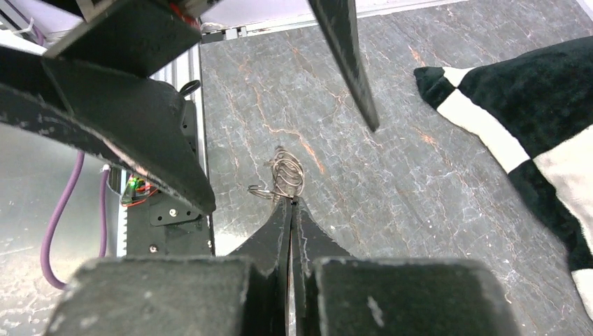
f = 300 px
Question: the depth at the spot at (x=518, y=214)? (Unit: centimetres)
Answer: 40.7cm

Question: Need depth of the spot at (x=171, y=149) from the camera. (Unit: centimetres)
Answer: 14.3cm

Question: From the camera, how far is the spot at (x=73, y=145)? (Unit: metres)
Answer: 0.112m

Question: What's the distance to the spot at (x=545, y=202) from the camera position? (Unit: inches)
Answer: 14.8in

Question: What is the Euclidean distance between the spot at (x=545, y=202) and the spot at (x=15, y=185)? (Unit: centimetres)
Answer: 73.4cm

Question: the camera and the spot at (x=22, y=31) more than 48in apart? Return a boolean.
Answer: false

